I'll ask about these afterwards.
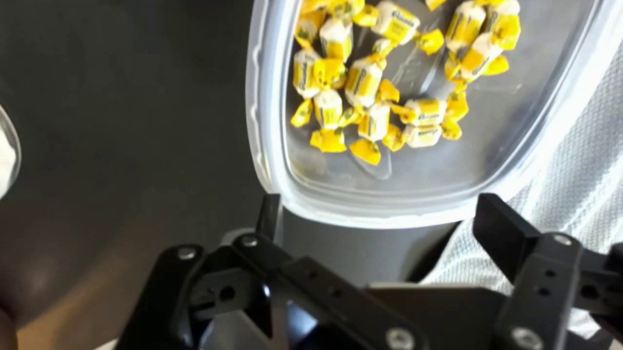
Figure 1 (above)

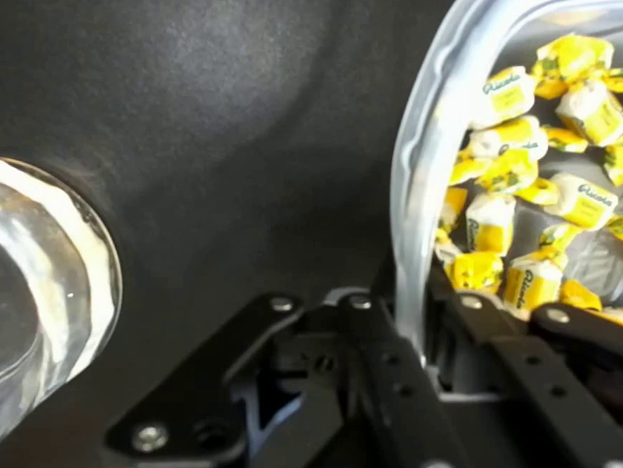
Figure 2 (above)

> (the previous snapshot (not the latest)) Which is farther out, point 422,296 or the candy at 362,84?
candy at 362,84
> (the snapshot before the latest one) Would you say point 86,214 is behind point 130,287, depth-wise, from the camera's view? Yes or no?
no
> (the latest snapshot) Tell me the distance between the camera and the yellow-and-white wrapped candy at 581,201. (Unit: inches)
7.0
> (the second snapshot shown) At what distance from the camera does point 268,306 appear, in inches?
4.9
